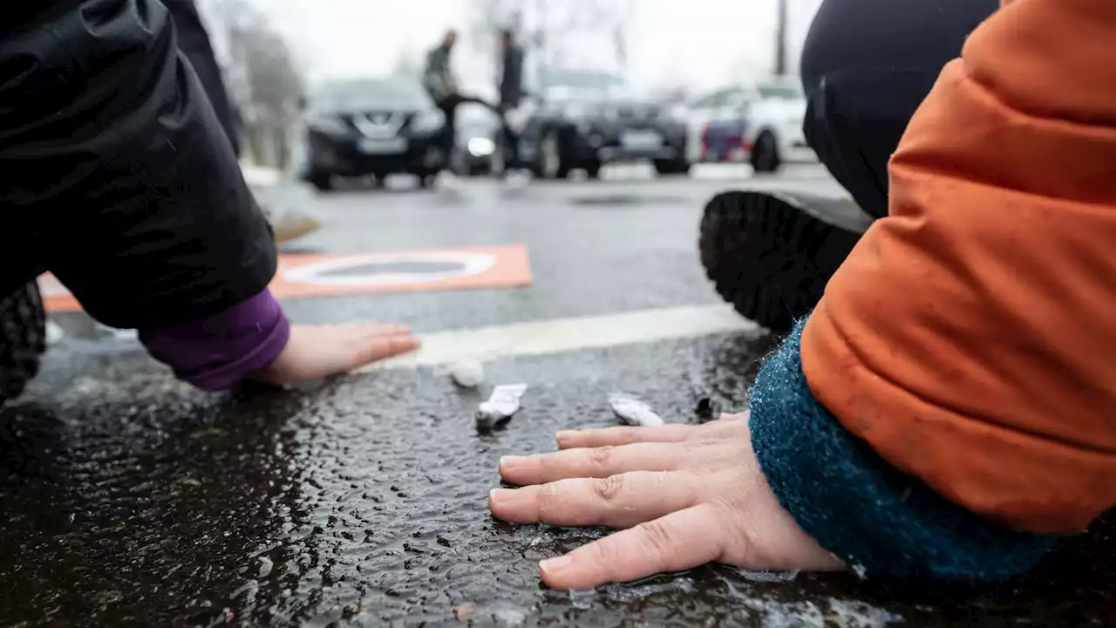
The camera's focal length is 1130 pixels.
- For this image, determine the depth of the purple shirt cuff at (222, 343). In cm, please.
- roughly 83.0 cm
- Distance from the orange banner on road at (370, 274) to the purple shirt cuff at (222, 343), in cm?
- roughly 63.6 cm
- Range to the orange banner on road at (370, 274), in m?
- roughly 1.462 m
